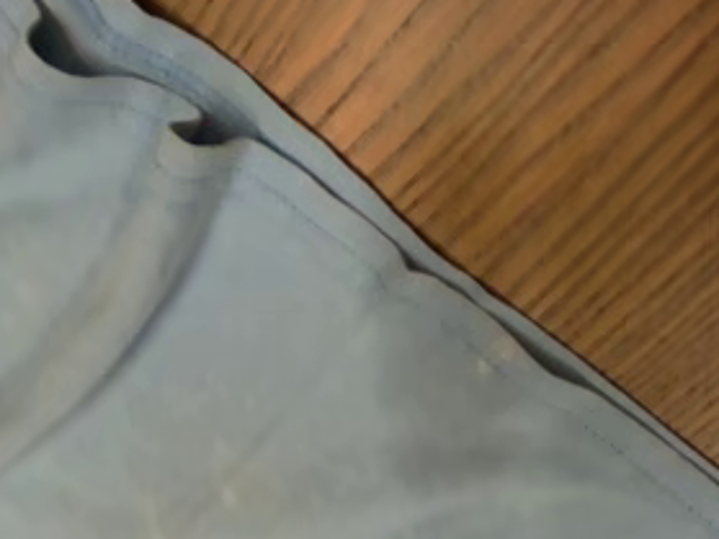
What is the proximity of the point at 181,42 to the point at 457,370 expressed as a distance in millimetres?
109

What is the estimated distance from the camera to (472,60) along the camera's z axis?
19.7 centimetres

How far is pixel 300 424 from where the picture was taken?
23.3 centimetres

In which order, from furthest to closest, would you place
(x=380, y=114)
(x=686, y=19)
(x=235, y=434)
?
1. (x=235, y=434)
2. (x=380, y=114)
3. (x=686, y=19)

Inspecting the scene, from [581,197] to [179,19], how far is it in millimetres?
107

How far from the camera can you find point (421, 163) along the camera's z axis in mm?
206

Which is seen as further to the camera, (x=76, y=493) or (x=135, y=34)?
(x=76, y=493)

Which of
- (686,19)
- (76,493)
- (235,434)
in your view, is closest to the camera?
(686,19)

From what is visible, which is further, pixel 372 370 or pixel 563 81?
pixel 372 370

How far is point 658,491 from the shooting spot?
0.697 ft

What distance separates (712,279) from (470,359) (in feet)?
0.19

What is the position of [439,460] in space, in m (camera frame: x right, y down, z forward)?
(0.021, 0.052, 0.225)

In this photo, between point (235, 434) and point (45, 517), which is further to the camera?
point (45, 517)

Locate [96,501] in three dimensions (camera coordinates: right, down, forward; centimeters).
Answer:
(-8.5, 7.5, 25.9)

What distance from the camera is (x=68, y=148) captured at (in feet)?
0.75

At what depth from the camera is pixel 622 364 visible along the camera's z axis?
0.679 feet

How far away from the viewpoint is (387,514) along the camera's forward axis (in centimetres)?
23.3

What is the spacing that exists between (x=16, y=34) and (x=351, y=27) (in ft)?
0.30

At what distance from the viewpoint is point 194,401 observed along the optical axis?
24.0 centimetres

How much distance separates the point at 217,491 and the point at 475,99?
0.13 meters

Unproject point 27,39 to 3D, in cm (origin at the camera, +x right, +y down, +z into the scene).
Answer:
(-9.0, -6.1, 22.3)

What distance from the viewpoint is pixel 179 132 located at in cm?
21.9

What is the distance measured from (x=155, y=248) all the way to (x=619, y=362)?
4.91 inches
